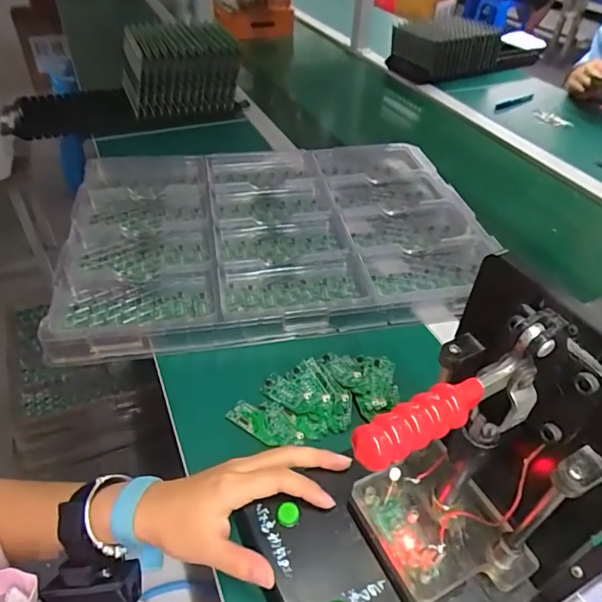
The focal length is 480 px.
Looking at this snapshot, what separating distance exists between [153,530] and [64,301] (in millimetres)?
309

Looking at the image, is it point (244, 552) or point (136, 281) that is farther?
point (136, 281)

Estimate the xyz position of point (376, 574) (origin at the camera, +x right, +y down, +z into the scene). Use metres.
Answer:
(0.049, 0.178, 0.310)

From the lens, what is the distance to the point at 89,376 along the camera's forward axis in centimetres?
109.6

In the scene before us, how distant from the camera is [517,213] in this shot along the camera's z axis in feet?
3.080

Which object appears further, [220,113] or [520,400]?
[220,113]

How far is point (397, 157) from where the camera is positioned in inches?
32.93

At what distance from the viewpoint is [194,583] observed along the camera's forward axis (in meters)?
0.539

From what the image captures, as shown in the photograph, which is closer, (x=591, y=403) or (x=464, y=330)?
(x=591, y=403)

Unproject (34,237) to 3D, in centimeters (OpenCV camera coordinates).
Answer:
(-93.9, -22.5, 167.8)

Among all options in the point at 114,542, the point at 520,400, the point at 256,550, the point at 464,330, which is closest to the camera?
the point at 520,400

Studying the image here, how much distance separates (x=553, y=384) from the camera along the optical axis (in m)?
0.236

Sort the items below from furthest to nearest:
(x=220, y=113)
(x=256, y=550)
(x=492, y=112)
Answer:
1. (x=492, y=112)
2. (x=220, y=113)
3. (x=256, y=550)

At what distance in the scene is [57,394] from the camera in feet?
3.465

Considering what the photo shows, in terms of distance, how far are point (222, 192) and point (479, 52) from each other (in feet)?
2.663

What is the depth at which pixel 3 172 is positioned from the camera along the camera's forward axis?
3.308ft

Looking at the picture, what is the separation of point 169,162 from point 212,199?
11.9cm

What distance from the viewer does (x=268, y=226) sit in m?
0.682

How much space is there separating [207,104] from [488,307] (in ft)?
2.816

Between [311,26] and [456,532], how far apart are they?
1752mm

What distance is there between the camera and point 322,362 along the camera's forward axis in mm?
502

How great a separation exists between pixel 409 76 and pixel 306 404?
1.103 meters

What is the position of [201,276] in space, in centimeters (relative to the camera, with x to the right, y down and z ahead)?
(-12.3, -3.0, 59.0)
